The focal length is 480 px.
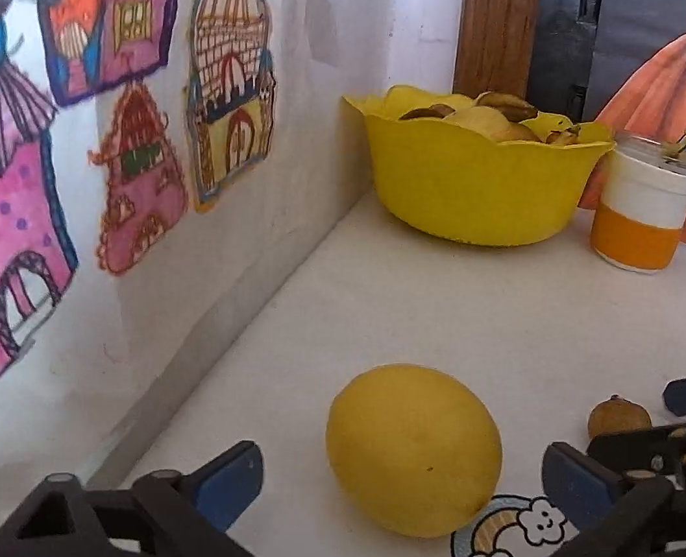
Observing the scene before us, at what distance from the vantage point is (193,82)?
163mm

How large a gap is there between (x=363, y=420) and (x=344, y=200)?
0.890 feet

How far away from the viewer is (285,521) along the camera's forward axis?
0.487ft

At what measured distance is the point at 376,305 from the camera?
276 mm

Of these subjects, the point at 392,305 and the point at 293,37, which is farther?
the point at 392,305

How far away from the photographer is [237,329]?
23.9 cm

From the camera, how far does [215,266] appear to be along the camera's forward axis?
20.6 cm

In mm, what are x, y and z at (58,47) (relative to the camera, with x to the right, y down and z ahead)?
(-76, -62, 99)

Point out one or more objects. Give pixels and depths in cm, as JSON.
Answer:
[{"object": "desk", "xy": [463, 296], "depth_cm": 28.9}, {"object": "lemon", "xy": [413, 452], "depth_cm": 12.6}]

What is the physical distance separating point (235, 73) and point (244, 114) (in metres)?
0.020

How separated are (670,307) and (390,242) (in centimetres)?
21.5

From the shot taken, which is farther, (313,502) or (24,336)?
(313,502)

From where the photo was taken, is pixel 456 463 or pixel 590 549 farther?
pixel 456 463

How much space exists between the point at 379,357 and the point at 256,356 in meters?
0.060

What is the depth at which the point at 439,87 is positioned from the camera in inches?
18.07

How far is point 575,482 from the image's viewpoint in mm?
103

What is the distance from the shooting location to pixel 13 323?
0.104 meters

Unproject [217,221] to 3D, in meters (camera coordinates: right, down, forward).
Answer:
(-0.054, -0.025, 0.200)
